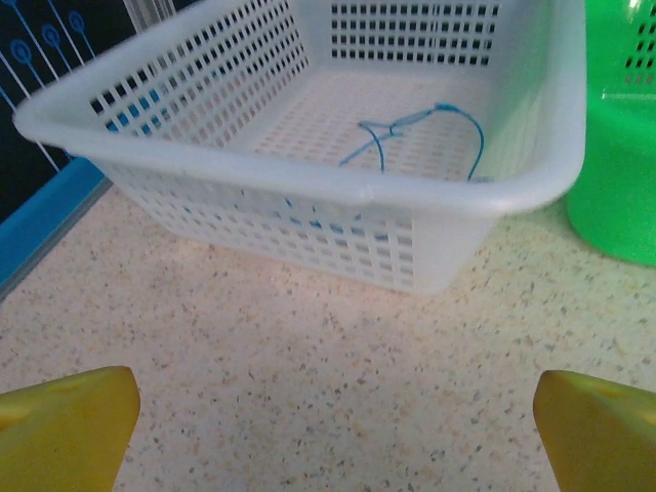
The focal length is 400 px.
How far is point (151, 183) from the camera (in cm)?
20.3
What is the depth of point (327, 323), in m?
0.217
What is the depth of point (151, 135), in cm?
26.9
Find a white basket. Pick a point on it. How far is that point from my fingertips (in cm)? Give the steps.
Where the fingertips would meet: at (333, 392), depth ≈ 9.3 cm
White basket: at (306, 189), depth ≈ 13.2 cm
Ahead = object depth - fingertip depth = 13.2 - 9.3 = 3.9 cm
Right of the fingertips ≈ -0.8 cm
Down from the fingertips ≈ -5.3 cm
Distance = sqrt(ahead^2 + right^2 + down^2) = sqrt(3.9^2 + (-0.8)^2 + (-5.3)^2) = 6.6 cm
